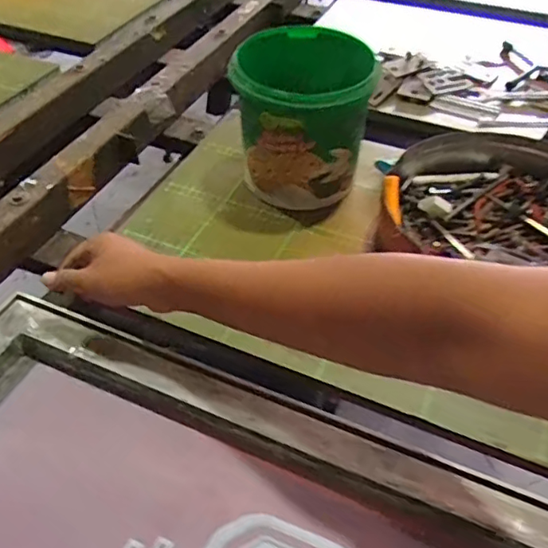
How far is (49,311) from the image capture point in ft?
1.789

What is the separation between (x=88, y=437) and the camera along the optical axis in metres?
0.491

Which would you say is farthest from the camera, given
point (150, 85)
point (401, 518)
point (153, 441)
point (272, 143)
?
point (150, 85)

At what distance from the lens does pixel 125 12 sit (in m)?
1.146

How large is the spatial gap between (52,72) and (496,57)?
74.3 centimetres

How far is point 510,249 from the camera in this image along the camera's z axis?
0.599m

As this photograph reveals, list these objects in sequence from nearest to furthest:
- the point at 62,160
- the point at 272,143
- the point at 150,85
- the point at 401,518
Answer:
the point at 401,518 < the point at 272,143 < the point at 62,160 < the point at 150,85

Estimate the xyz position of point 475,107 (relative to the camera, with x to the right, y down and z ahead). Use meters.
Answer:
(0.308, -0.255, 0.853)

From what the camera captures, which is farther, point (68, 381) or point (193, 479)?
point (68, 381)

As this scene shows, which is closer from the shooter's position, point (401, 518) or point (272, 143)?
point (401, 518)

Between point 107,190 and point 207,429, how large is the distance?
1.701 meters

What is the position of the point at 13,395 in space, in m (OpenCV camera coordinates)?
(-0.239, 0.111, 0.512)

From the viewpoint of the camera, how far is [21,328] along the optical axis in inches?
20.91

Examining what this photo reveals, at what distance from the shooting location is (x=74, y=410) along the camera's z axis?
1.660ft

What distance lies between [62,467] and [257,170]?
384 millimetres

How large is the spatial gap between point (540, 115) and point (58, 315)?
728 millimetres

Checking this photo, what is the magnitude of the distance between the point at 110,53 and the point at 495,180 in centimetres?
60.8

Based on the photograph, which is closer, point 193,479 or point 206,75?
point 193,479

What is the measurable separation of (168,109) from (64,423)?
18.74 inches

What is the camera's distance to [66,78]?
0.849 m

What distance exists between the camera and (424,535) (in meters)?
0.422

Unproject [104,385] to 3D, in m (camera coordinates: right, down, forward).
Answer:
(-0.155, 0.103, 0.513)

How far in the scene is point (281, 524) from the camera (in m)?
0.435
